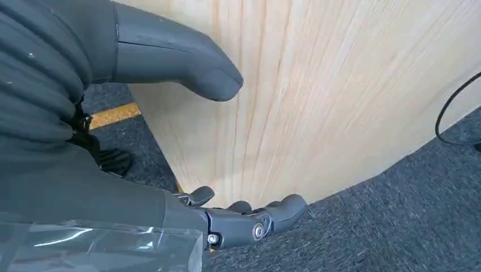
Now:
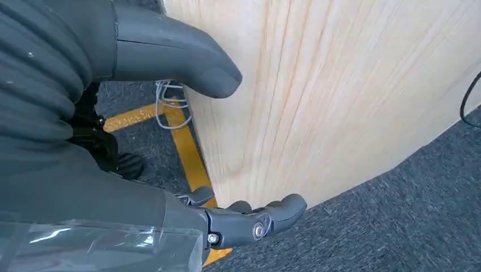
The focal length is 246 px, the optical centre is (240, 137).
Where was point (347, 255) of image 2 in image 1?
[328, 259]
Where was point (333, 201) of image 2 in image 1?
[317, 205]
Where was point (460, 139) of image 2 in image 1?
[445, 148]
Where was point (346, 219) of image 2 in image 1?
[329, 223]
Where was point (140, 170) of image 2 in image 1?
[128, 166]
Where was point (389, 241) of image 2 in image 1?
[370, 246]
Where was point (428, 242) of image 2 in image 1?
[407, 249]
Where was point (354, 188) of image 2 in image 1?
[339, 192]
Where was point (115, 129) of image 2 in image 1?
[105, 124]
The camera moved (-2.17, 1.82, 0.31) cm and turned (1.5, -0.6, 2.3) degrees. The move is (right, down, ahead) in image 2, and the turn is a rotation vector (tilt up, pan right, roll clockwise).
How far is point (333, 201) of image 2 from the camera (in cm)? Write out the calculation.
Match in image 1: (317, 205)
Lens distortion: small
Without the rotation = (317, 205) rotated by (-1.5, 0.6, -2.3) degrees = (323, 209)
Disparity in x = 323 − 333 = -10 px
Pixels from centre = 323 − 240 = 83 px
Depth = (focal length × move right − pixels from centre × move ahead) / disparity = (246 × (-2.17) − 83 × 0.31) / (-10) = (-533.82 − 25.73) / (-10) = -559.55 / (-10) = 56.0 cm
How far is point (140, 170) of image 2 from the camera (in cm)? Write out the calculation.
Match in image 1: (128, 166)
Lens distortion: small
Without the rotation = (128, 166) rotated by (-1.5, 0.6, -2.3) degrees = (132, 177)
Disparity in x = 132 − 140 = -8 px, too small to triangulate
Depth by eye ≈ 62.2 cm
